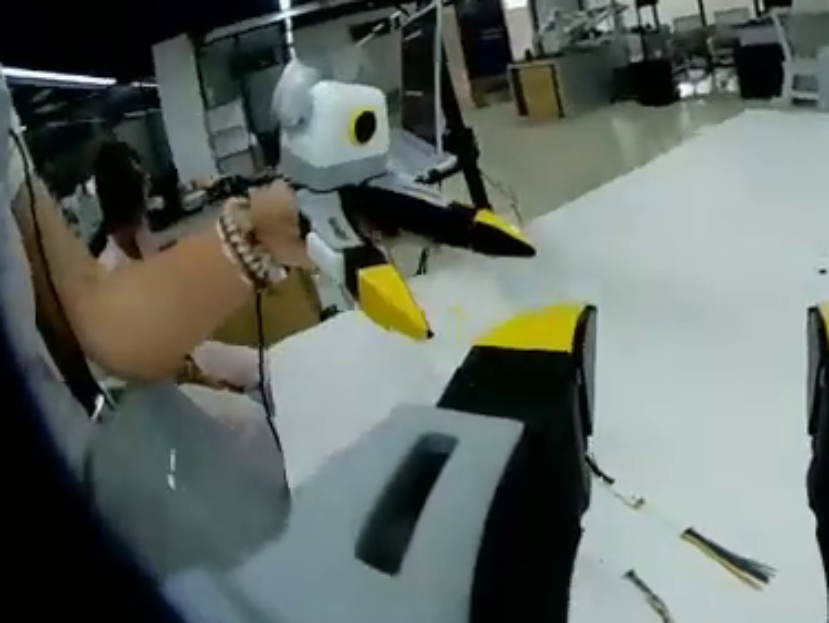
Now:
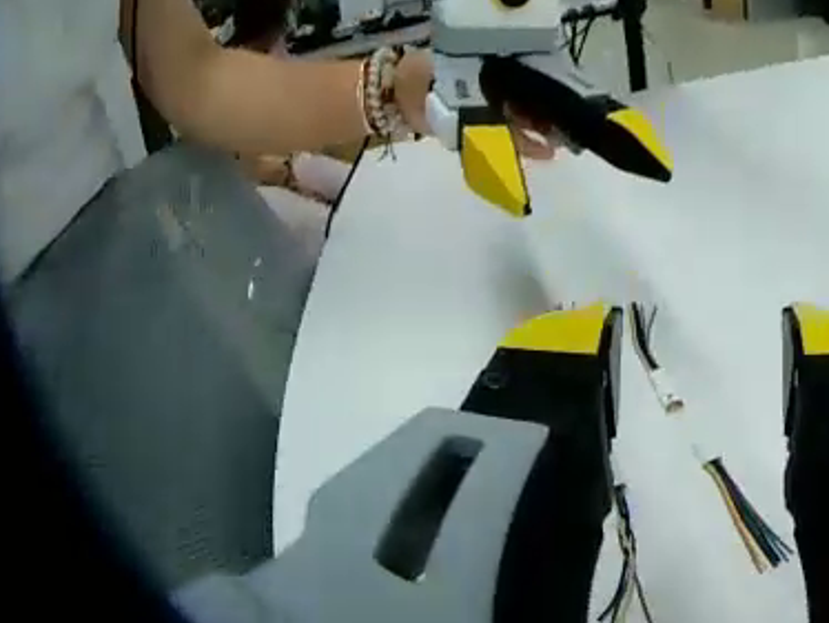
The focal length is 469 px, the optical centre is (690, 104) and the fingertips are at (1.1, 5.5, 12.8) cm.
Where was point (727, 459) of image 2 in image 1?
[697, 527]
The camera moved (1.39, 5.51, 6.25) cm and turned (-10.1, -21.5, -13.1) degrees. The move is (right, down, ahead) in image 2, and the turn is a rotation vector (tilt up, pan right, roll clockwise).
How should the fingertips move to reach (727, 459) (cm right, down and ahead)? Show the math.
Same point in image 1: (697, 527)
Lens distortion: too large to triangulate
Depth by eye ≈ 18.7 cm
Right of the camera ≈ 1.9 cm
Down from the camera ≈ 18.0 cm
Offset = (right, down, depth) - fingertips = (1.9, 18.0, 18.7) - (1.1, 5.5, 12.8) = (0.8, 12.5, 5.9) cm
Between the fingers? no
